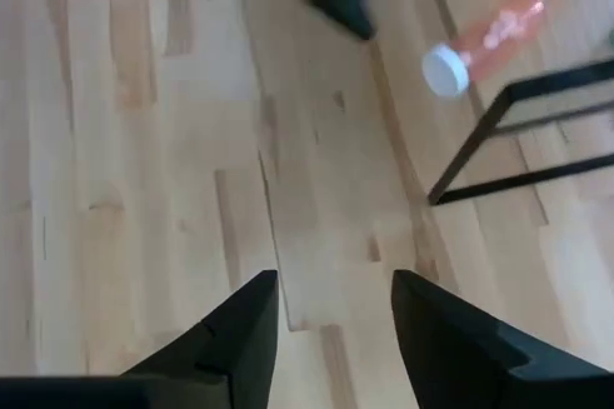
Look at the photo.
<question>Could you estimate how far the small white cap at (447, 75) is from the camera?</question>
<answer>approx. 200 mm</answer>
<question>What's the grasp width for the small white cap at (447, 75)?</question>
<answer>approx. 26 mm</answer>
